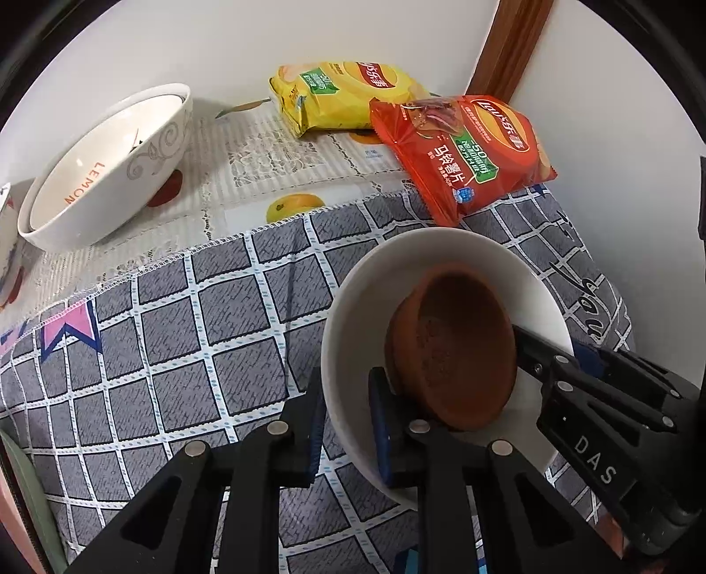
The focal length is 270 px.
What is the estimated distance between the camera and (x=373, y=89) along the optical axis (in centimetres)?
20.2

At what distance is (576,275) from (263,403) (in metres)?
0.273

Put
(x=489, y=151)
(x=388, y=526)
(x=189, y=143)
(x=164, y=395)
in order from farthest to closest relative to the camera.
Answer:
(x=189, y=143) → (x=489, y=151) → (x=164, y=395) → (x=388, y=526)

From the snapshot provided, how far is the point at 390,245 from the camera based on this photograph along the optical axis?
108 mm

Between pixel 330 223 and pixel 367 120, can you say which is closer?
pixel 330 223

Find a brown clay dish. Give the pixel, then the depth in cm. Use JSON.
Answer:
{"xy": [459, 353], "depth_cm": 12.3}

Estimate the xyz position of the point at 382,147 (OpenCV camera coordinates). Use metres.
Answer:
(0.032, -0.152, 0.225)

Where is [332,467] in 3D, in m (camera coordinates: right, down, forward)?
(-0.009, 0.082, 0.121)

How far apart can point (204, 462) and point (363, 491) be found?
0.301 ft

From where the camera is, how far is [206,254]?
0.151 m

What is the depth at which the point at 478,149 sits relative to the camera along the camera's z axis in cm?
16.2

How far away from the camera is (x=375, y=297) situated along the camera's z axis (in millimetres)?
115

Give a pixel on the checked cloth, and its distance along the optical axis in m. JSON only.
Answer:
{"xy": [176, 331], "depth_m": 0.135}

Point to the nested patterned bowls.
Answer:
(110, 176)

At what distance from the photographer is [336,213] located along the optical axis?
17.2 centimetres

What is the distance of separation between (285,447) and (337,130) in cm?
26.7

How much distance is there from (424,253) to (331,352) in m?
0.065

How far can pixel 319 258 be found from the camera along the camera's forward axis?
161 millimetres

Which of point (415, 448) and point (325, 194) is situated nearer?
point (415, 448)

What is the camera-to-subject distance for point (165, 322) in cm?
13.5

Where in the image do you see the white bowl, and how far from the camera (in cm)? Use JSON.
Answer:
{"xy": [353, 309], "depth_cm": 10.3}
